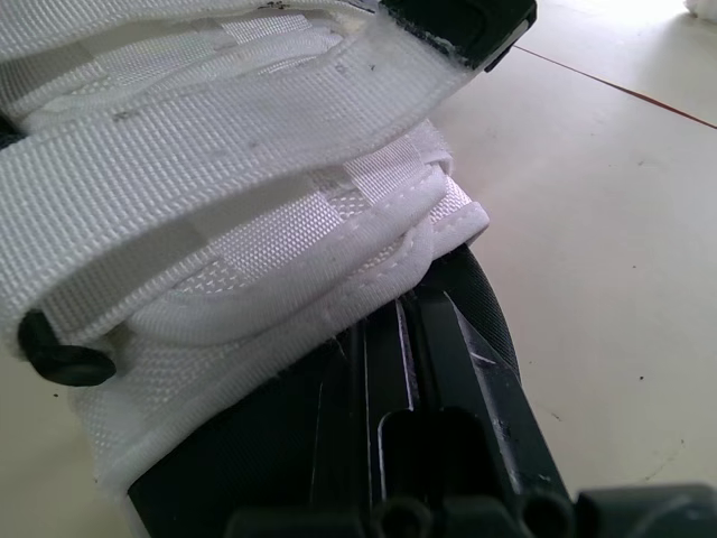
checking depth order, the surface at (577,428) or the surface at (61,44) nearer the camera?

the surface at (61,44)

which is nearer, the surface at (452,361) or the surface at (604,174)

the surface at (452,361)

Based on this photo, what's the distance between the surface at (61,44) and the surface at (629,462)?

14.6 centimeters

